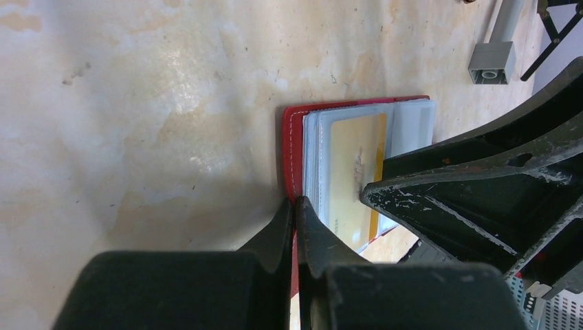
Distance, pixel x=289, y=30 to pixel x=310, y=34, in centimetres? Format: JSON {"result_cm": 1.4}
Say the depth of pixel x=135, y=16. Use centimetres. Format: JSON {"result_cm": 9.0}
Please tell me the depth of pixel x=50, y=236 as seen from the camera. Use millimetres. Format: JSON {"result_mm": 86}
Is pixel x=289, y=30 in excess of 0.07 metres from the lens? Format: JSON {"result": true}
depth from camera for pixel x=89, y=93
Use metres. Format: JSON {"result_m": 0.086}
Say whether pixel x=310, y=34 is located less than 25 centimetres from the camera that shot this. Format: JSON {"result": true}
